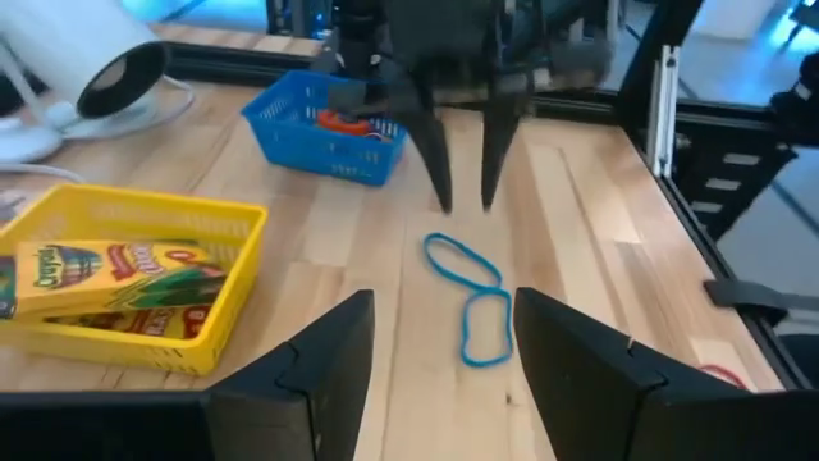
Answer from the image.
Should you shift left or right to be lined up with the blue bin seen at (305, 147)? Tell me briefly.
The blue bin seen at (305, 147)? left.
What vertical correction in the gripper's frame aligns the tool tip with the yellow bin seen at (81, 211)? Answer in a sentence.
Go 30 millimeters down.
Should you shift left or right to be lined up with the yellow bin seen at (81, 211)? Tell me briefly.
The yellow bin seen at (81, 211)? left.
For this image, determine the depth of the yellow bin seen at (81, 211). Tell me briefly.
Approximately 295 millimeters.
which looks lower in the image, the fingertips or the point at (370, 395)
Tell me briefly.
The point at (370, 395) is lower in the image.
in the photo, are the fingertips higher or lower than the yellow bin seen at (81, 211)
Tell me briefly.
In the photo, the fingertips appear lower than the yellow bin seen at (81, 211).
